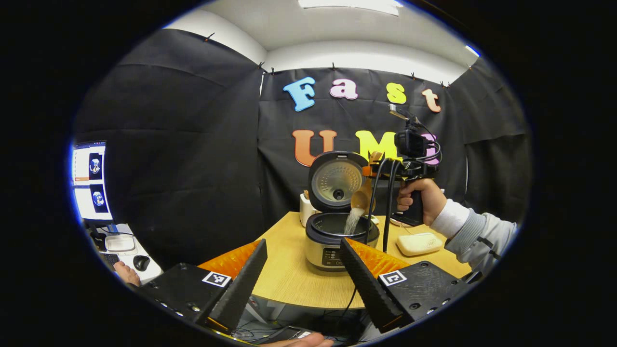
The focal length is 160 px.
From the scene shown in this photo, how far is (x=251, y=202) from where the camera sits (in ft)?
3.30

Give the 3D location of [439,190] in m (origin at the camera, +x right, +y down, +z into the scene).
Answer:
(0.229, 0.030, 0.192)

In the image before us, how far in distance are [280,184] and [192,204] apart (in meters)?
0.62

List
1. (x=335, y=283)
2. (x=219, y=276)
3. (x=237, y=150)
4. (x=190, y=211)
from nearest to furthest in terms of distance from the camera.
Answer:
(x=219, y=276) → (x=335, y=283) → (x=190, y=211) → (x=237, y=150)

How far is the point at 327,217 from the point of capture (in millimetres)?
524

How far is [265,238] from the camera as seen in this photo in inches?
23.59

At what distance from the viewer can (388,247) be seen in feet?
1.58

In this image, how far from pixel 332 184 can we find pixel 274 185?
647mm

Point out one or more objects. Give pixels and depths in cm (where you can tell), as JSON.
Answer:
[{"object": "pale sleeve", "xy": [474, 231]}, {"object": "table", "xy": [288, 279], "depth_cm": 33.6}]

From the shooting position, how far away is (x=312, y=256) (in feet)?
1.24

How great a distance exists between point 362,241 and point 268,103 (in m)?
1.20

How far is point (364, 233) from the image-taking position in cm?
37.0

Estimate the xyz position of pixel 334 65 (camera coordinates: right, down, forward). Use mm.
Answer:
(238, -1089, 999)

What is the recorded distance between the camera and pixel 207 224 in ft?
2.25

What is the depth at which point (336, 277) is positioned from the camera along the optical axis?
34.6 centimetres

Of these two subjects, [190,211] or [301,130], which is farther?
[301,130]

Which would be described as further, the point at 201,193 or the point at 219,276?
the point at 201,193

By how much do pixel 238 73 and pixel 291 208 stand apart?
46.82 inches
